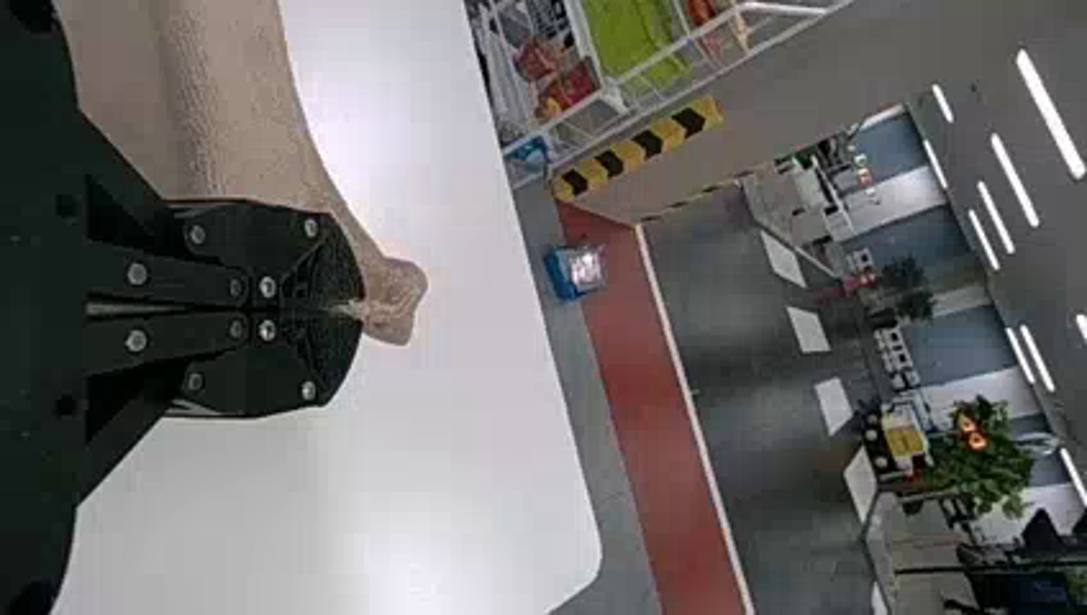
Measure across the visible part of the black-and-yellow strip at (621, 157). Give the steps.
Actual size ≈ 79.7 cm
Edges: (555, 193), (715, 107)
Size in the image = √((715 - 555)² + (193 - 107)²) = 182 px
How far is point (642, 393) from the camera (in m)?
2.69
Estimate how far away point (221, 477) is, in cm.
33.4
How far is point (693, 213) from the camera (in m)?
4.47
